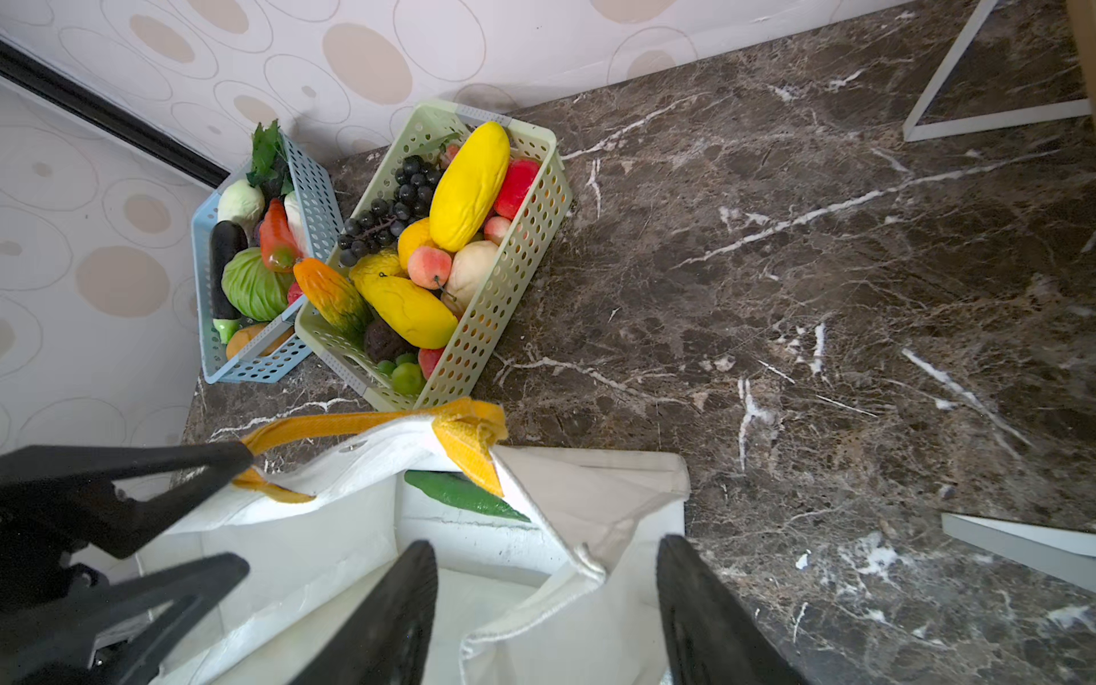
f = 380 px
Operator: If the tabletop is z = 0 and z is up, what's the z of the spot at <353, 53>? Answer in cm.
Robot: It's 11.4 cm up.
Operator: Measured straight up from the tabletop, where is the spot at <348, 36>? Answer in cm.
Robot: It's 13.0 cm up.
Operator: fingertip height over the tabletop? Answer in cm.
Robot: I'd estimate 26.5 cm.
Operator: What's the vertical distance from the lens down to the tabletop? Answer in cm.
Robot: The camera is at 36.1 cm.
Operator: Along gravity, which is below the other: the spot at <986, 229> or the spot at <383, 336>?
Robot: The spot at <986, 229> is lower.
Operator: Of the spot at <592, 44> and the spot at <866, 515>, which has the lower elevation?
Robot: The spot at <866, 515> is lower.
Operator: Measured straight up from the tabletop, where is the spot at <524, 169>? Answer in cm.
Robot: Its height is 6.0 cm.
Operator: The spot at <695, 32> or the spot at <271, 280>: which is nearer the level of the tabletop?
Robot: It's the spot at <695, 32>.
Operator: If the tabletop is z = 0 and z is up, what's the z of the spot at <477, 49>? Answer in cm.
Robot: It's 7.0 cm up.
